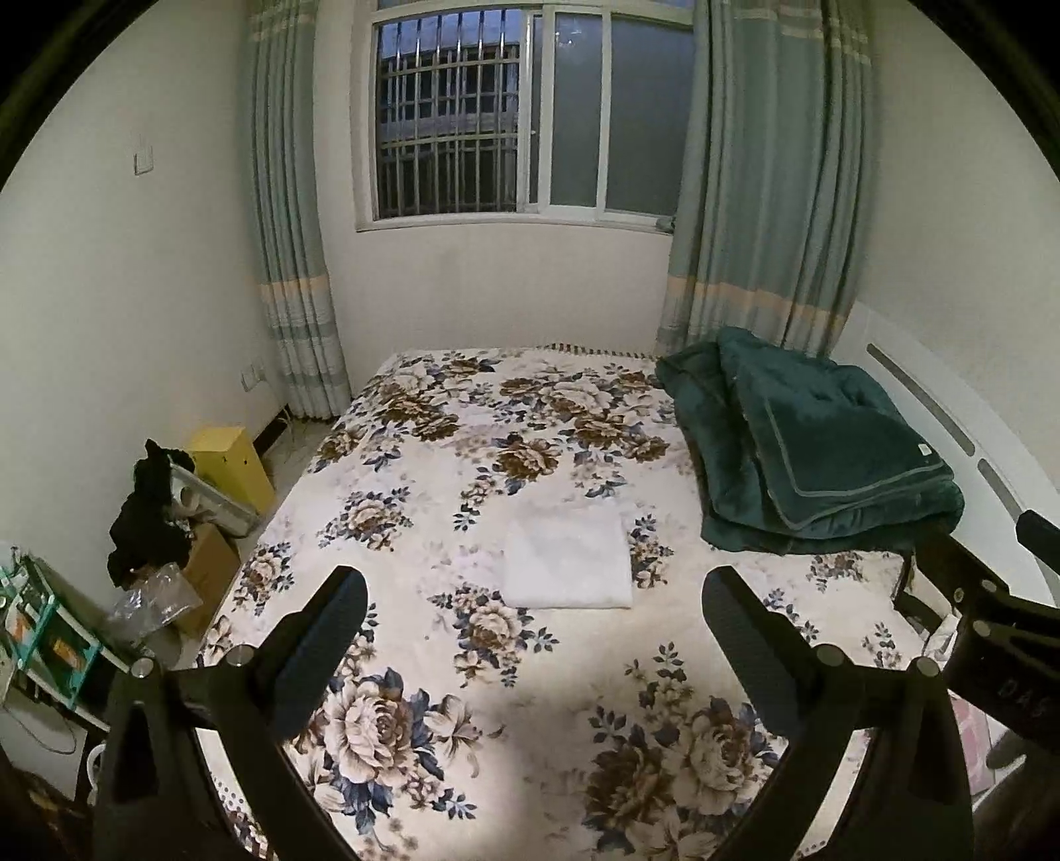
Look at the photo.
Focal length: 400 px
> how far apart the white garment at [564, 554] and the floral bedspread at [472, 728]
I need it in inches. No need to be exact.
15 in
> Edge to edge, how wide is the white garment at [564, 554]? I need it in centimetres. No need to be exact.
26 cm
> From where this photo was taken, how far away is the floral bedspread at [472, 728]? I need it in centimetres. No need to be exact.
51 cm
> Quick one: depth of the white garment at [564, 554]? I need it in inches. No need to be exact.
31 in
